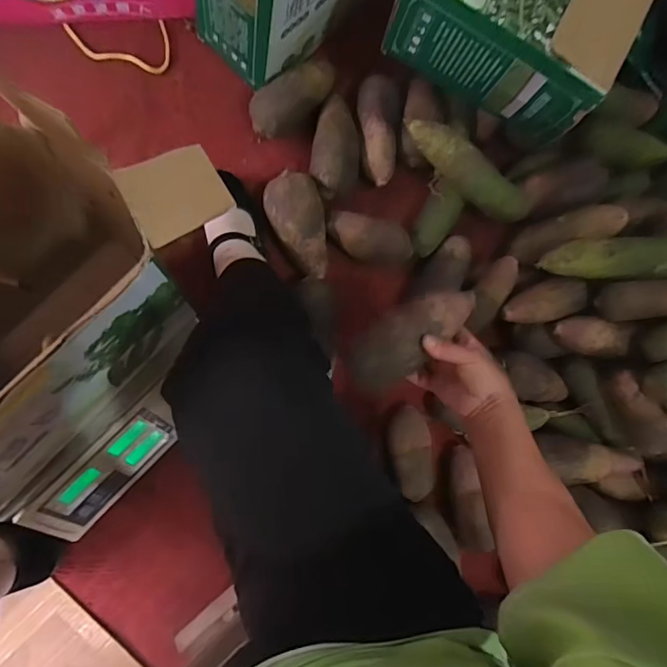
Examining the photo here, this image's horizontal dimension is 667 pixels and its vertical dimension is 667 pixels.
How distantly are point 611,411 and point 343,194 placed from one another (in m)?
0.543

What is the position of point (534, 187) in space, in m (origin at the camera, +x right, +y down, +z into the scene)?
(0.324, -0.233, 0.756)

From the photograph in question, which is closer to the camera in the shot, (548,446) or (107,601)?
(107,601)

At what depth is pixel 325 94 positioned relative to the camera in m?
0.725

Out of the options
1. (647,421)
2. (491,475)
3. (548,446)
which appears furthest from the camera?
(548,446)

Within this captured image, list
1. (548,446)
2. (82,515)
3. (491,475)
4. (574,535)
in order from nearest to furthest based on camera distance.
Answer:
(574,535)
(491,475)
(82,515)
(548,446)

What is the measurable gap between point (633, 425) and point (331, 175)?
0.595m

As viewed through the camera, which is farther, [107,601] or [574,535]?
[107,601]

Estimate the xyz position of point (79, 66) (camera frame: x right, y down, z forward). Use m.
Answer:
(-0.379, -0.396, 0.709)

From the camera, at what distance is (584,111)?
587 millimetres

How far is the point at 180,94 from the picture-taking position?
2.406 feet

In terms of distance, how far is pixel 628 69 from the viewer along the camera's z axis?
0.740 metres

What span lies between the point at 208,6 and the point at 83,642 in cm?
90.1

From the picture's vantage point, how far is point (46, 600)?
0.632 m

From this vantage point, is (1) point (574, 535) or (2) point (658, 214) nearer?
(1) point (574, 535)

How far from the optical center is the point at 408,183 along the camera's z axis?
30.46 inches

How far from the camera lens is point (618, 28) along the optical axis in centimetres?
55.3

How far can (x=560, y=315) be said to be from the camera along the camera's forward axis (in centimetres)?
69.8

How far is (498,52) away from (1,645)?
100.7cm

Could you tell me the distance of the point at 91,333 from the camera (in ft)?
1.217

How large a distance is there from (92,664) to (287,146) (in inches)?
32.18

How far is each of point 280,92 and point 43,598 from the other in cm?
80.1

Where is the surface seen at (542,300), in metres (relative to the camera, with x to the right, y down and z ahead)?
(0.318, -0.048, 0.703)
